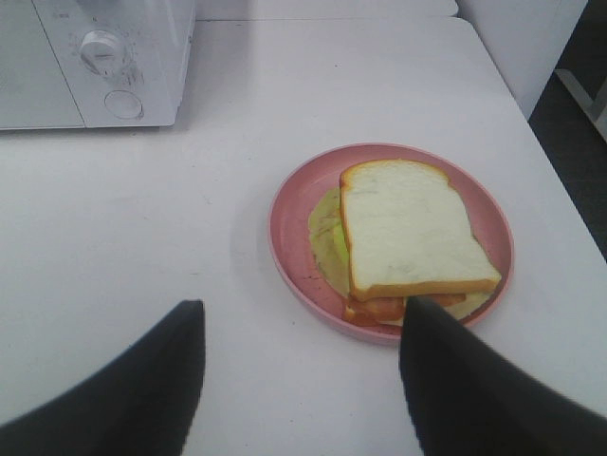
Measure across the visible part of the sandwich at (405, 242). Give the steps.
Real size: about 12.7 cm
Edge pixels: (328, 283), (465, 212)
Size in the image = sqrt((465 - 328)^2 + (283 - 212)^2) = 154 px
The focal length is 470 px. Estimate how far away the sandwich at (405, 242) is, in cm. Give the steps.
Depth = focal length * real size / size in the image = 470 * 12.7 / 154 = 38.8 cm
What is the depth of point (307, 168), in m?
0.45
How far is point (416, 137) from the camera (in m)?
0.53
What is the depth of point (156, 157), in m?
0.50
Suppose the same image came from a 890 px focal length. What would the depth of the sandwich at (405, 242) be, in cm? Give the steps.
Depth = focal length * real size / size in the image = 890 * 12.7 / 154 = 73.4 cm
